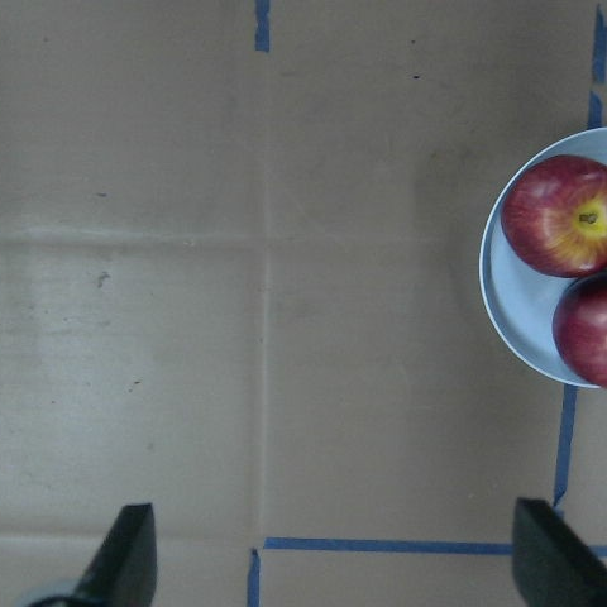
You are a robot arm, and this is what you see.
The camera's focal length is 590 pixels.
**Question:** Give me the range from the camera to the plate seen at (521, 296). Reply in plain English.
**Answer:** I'd say 43 cm.

**Question:** Does the plate lie left or right of the jaws? Reply in plain English.
**Answer:** Easy: right.

**Question:** What two moves in the plane perpendicular to the gripper's axis would put the TCP in line with the apple seen at (569, 208)? Reply in plain English.
**Answer:** The offset is 16 cm to the right and 10 cm up.

